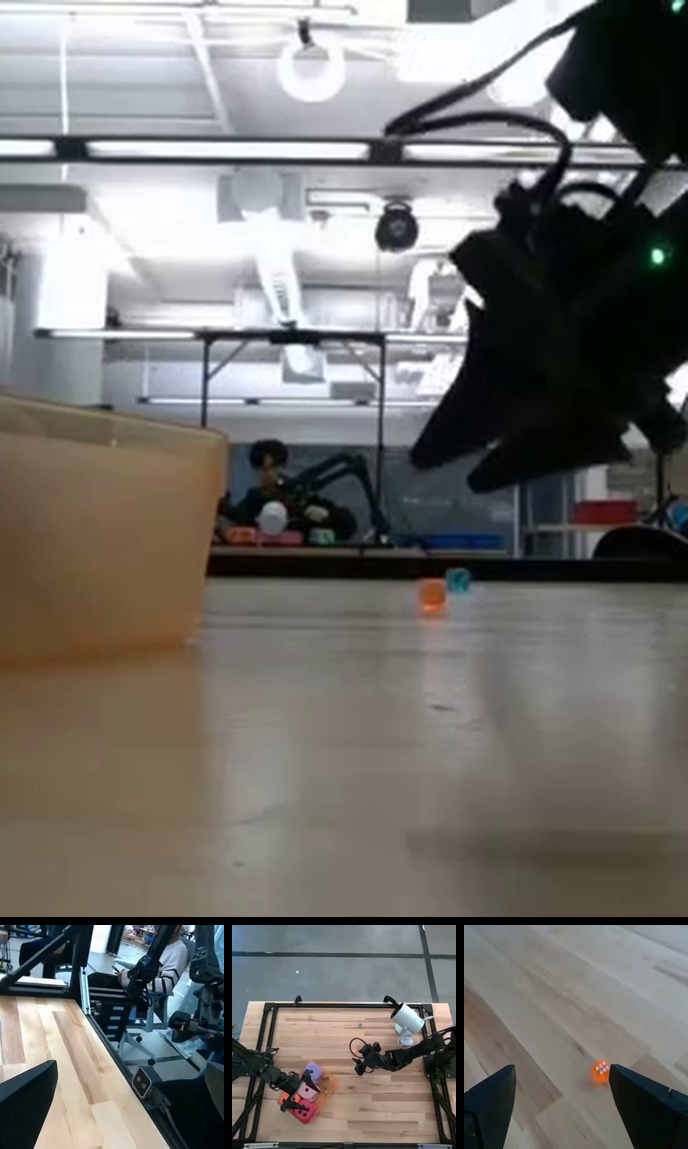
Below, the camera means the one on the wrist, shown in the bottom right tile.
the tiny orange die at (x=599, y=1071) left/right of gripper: Right
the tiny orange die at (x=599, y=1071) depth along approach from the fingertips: 5.7 centimetres
